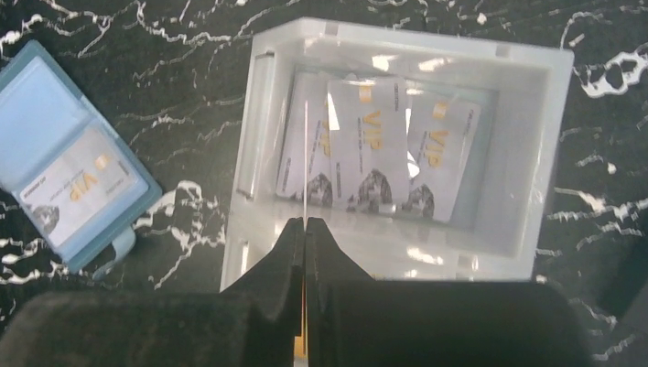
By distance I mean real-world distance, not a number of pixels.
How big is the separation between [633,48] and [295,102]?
0.233m

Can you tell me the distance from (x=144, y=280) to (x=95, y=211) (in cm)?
6.6

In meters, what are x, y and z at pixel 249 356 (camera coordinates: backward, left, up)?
(-0.038, 0.007, -0.016)

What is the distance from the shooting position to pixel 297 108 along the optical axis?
11.23 inches

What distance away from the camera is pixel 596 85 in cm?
27.4

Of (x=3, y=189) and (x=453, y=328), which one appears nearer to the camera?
(x=453, y=328)

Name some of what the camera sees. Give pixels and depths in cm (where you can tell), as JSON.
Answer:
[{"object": "credit card", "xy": [305, 160], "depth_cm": 28.5}, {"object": "clear tray", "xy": [408, 41]}]

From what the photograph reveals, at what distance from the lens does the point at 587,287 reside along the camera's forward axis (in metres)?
0.285

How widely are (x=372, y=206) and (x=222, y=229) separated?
0.116 m

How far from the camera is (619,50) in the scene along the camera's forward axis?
0.890ft

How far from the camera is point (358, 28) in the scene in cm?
20.8

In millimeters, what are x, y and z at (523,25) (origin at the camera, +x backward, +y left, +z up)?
(-275, -138, 110)

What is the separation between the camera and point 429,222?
0.287 metres

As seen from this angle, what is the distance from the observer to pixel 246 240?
0.838 feet

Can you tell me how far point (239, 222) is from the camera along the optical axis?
0.259 metres

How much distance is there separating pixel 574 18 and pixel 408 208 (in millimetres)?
172

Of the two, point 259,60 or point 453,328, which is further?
point 259,60
